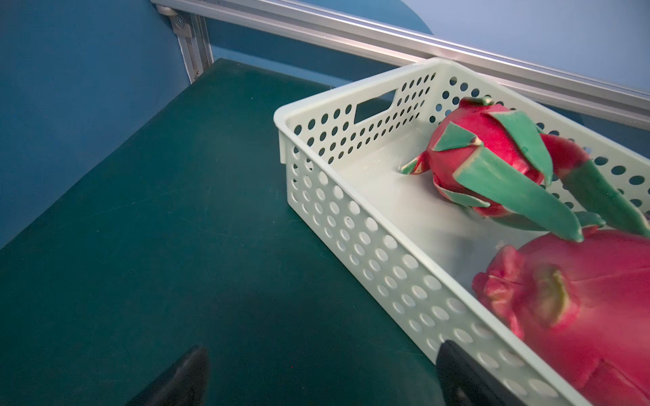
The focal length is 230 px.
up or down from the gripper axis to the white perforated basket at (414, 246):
Up
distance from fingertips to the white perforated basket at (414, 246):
6.1cm
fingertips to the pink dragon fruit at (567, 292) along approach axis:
3.1cm
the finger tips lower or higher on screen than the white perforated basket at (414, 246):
Lower
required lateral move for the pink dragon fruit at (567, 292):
Right
